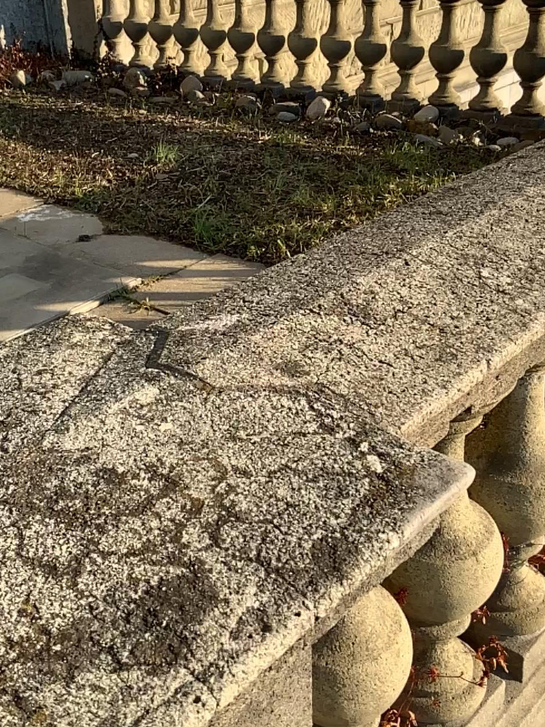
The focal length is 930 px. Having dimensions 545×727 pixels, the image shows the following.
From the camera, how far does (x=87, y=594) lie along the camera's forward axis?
65 cm

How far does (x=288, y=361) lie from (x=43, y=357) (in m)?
0.25

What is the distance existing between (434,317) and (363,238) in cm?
21

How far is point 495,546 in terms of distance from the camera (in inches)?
62.3

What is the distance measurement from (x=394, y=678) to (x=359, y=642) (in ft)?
0.58

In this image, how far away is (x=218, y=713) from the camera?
1.94 ft

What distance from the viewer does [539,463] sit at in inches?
65.4

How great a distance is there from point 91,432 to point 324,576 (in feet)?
0.85

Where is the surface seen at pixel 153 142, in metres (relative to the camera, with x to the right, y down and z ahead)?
(-0.60, -1.12, 4.65)

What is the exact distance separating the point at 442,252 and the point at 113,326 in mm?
433

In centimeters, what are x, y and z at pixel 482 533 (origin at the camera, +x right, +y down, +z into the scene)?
(34, 27, 153)

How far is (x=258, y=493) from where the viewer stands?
75 centimetres

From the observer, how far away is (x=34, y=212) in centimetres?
384

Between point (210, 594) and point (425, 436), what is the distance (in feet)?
1.06

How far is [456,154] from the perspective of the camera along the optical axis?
4.35 m

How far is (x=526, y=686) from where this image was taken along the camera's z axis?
1737mm

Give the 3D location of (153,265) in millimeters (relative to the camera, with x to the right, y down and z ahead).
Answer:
(-403, -332, 3124)

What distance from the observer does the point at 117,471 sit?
0.76m
